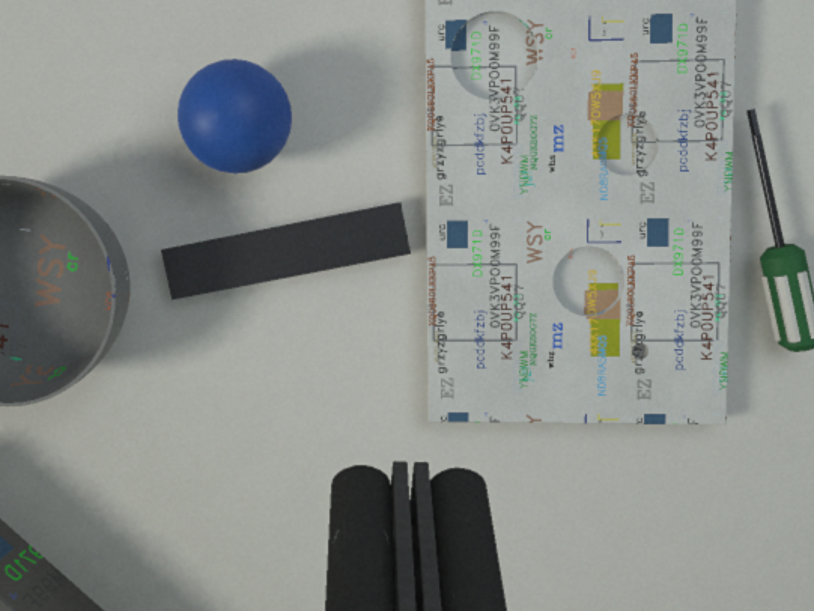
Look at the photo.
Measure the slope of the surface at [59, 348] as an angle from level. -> 0°.
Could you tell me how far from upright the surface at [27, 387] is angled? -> 12°.
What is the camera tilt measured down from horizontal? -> 81°.
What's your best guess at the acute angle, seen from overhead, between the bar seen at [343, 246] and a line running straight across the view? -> 11°.
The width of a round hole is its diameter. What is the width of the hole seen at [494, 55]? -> 34 mm.
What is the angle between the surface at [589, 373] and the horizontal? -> 0°.
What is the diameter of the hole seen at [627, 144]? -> 23 mm.
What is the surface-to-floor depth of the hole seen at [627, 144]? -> 3 mm.
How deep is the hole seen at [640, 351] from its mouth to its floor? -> 5 mm.
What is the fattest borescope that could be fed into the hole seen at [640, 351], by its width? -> 6 mm.
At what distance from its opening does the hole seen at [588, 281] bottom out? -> 4 mm.
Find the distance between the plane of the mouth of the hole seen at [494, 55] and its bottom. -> 4 mm.
